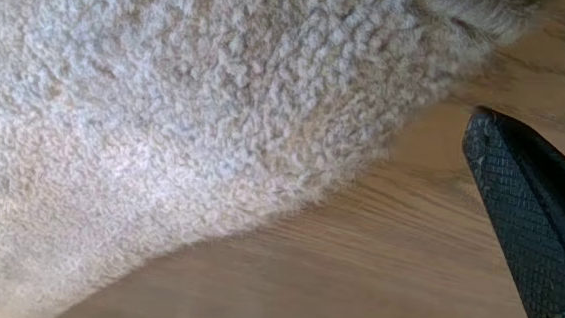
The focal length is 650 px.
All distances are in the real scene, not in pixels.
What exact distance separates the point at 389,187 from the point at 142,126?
4.32 inches

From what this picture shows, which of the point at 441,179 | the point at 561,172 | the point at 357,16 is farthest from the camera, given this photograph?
the point at 441,179

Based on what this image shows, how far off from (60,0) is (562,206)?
121mm

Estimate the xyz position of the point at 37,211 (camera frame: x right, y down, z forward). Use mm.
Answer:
(-120, 26, 304)

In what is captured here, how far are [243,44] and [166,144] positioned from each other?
0.064 m

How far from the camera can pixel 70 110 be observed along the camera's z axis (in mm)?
206

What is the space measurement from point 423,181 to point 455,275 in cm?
11.9

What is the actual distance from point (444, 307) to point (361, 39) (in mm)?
305

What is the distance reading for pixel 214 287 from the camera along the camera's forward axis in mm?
431

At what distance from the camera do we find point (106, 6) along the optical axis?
157mm

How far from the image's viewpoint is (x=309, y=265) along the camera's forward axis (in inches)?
14.83

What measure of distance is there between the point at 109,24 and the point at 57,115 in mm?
60

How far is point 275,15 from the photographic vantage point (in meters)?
0.152

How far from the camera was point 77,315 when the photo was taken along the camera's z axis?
1.779 feet

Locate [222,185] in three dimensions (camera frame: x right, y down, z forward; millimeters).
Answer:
(-21, 9, 225)

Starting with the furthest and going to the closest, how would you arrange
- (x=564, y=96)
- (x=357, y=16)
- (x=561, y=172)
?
1. (x=564, y=96)
2. (x=357, y=16)
3. (x=561, y=172)

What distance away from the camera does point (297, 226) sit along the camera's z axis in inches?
12.79

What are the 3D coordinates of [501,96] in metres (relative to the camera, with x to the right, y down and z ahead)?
(0.065, -0.019, 0.212)

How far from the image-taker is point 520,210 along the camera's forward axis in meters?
0.105

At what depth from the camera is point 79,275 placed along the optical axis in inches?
16.08

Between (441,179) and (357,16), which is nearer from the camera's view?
(357,16)

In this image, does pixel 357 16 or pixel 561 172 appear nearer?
pixel 561 172
